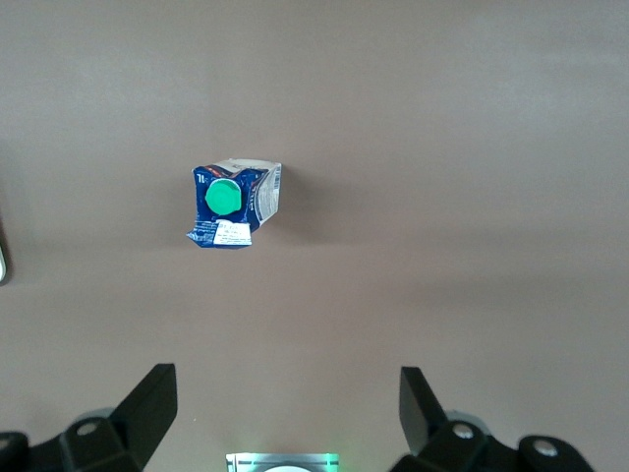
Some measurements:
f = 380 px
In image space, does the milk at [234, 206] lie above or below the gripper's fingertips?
above
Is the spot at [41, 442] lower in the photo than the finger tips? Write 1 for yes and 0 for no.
1
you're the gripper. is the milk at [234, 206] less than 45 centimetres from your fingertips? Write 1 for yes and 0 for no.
1
